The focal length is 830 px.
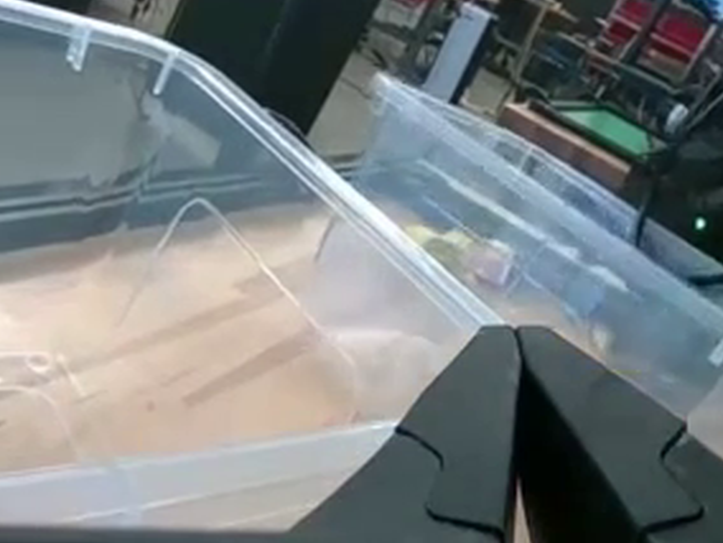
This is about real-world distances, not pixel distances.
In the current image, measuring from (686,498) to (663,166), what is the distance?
506 mm

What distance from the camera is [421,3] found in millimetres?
4716

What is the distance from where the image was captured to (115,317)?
44.8 cm

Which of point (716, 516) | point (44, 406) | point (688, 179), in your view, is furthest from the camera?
point (688, 179)

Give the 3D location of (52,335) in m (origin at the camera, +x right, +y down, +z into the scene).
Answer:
(-0.146, 0.030, 0.413)

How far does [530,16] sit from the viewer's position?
4.696 metres

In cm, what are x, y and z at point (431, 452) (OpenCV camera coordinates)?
(0.6, 1.5, 7.0)

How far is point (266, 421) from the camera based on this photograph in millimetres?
420

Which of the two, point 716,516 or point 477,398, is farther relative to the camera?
point 477,398

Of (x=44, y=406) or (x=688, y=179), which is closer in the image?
(x=44, y=406)

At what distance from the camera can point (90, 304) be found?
447 mm

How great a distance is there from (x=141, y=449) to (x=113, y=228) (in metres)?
0.182

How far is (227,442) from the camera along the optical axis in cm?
39.4

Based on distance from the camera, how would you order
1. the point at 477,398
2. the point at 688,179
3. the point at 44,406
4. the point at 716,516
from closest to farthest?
the point at 716,516 → the point at 477,398 → the point at 44,406 → the point at 688,179

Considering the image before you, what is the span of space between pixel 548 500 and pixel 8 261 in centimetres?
41.9

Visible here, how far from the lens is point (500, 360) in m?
0.092

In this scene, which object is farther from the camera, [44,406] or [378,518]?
[44,406]

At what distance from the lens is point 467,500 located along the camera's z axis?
0.062 m

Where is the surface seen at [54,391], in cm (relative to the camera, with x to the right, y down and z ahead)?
(-13.3, 5.2, 38.0)

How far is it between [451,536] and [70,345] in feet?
1.255

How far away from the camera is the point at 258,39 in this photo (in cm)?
291.2

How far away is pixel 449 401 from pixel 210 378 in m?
0.363

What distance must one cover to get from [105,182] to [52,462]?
18.5 cm
